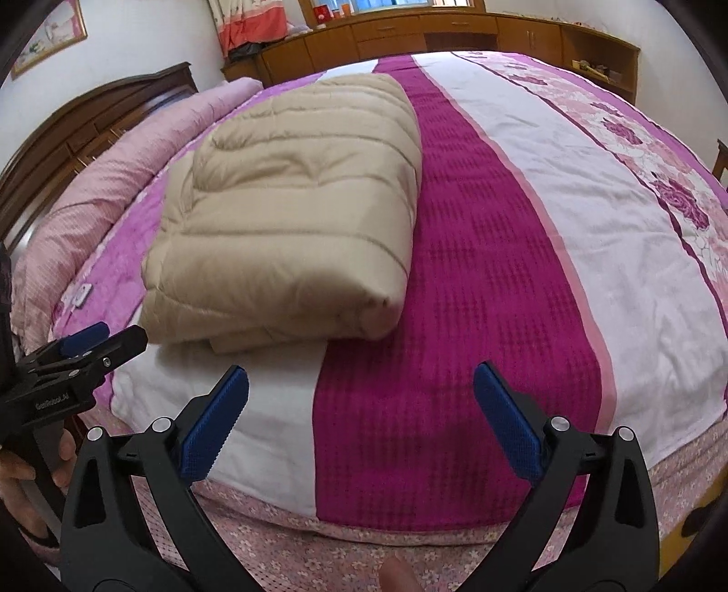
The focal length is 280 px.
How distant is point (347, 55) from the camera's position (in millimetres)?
1555

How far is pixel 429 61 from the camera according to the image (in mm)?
814

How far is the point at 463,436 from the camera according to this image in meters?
0.14

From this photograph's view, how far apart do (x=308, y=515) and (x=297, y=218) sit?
0.626ft

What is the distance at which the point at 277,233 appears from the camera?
0.14 m

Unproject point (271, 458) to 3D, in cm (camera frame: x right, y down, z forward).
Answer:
(-6.0, 11.3, 15.7)

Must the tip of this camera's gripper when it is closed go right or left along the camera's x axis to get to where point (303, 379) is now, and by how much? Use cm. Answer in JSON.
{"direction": "left", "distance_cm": 3.8}

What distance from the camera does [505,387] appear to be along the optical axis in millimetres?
87

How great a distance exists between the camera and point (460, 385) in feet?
0.49

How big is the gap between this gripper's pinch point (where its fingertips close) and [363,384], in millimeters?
39

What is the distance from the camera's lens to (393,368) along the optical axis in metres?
0.17

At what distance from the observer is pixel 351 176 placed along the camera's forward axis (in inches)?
6.09

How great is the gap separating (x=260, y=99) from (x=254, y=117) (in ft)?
4.00

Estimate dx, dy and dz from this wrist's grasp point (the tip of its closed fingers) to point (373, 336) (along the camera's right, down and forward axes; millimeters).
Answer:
(7, -10, 34)

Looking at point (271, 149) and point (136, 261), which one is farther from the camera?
point (136, 261)

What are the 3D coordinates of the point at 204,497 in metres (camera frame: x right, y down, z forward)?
(-0.129, 0.172, 0.156)

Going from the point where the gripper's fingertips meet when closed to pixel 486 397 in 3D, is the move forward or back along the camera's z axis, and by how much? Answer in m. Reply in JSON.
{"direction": "back", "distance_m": 0.030}

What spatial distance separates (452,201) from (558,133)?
10.35 inches

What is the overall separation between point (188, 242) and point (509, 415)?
0.662 feet

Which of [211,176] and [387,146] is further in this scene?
[211,176]

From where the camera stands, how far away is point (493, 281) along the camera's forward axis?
18.8 cm

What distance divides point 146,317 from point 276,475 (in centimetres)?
15.5

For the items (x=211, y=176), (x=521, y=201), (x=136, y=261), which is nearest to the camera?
(x=211, y=176)

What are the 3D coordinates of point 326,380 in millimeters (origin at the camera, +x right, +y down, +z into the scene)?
(-21, 56, 168)

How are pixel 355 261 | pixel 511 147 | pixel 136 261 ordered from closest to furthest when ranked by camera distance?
pixel 355 261 < pixel 511 147 < pixel 136 261

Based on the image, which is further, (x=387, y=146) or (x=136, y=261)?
(x=136, y=261)

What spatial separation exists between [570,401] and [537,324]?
0.06 m
